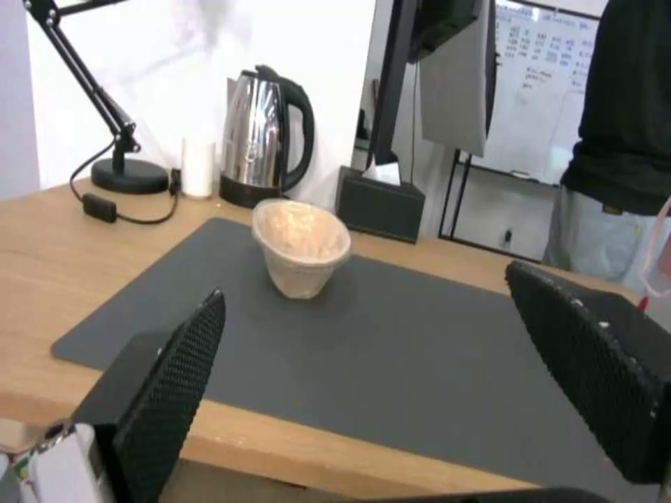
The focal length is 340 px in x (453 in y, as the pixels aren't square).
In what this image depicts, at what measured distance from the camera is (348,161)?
888 mm

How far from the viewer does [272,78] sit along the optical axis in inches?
29.28

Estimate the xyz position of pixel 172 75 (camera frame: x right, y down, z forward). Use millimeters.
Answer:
(-409, -344, 852)

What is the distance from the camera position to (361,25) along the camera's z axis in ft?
2.632

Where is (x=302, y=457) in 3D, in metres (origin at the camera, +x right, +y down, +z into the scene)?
(-0.026, 0.120, 0.271)

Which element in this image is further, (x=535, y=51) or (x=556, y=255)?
(x=535, y=51)

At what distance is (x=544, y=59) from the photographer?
2.485 meters

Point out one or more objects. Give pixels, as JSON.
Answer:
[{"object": "beige paper bowl", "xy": [302, 247]}]

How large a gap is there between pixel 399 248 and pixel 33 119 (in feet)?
3.185

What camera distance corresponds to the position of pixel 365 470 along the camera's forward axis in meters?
0.274

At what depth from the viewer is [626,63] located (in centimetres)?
101.4

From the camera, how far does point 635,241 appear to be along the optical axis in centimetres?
104.4

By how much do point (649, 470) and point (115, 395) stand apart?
0.382 feet

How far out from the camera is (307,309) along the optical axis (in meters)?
0.465

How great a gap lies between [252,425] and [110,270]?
0.287 metres

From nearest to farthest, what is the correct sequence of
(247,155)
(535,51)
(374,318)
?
1. (374,318)
2. (247,155)
3. (535,51)

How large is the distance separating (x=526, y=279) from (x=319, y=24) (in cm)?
81.9

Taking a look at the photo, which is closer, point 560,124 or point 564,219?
point 564,219
